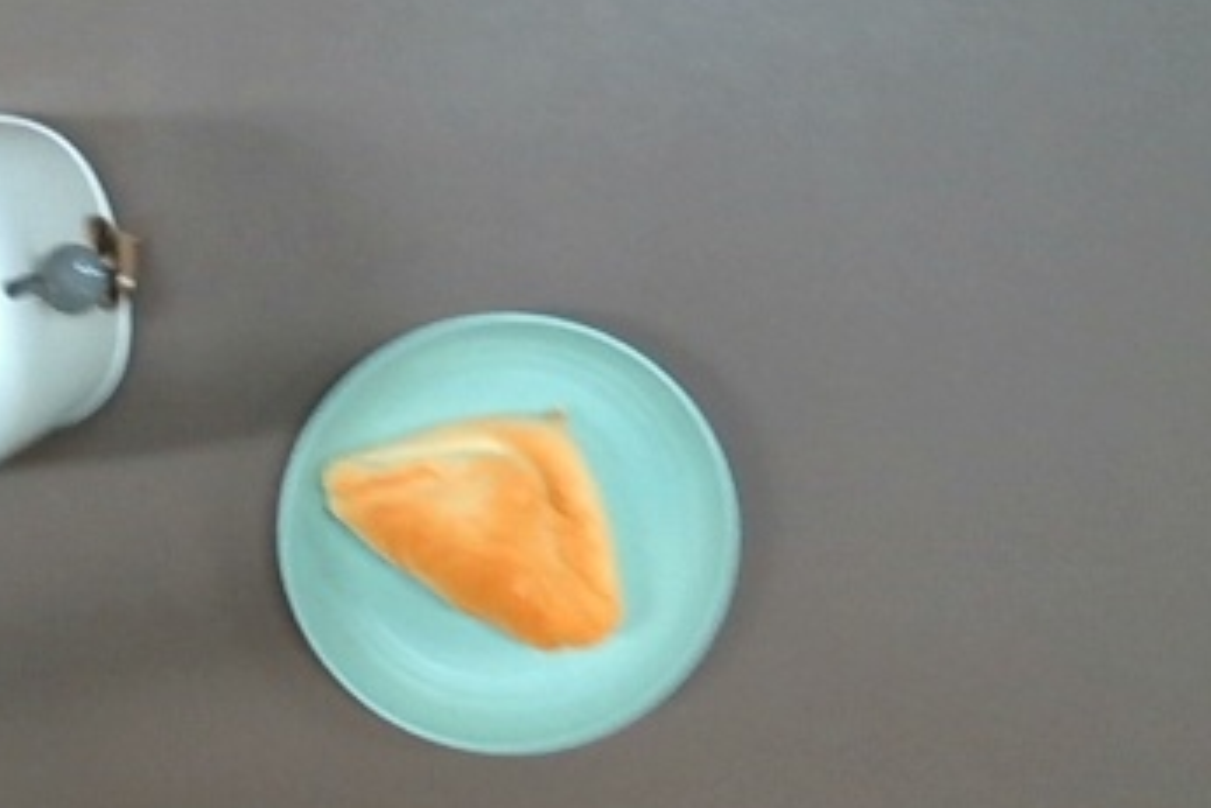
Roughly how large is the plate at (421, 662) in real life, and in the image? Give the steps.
True size ≈ 20.4 cm
Opposite edges: (278, 533), (740, 533)
Size in the image = 740 − 278 = 462 px
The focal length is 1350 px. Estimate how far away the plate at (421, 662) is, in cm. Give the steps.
Depth = focal length × true size / size in the image = 1350 × 20.4 / 462 = 59.6 cm
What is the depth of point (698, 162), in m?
0.58
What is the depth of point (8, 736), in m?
0.64
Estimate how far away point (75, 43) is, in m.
0.57
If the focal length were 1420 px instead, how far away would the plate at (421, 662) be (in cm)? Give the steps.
Depth = focal length × true size / size in the image = 1420 × 20.4 / 462 = 62.7 cm
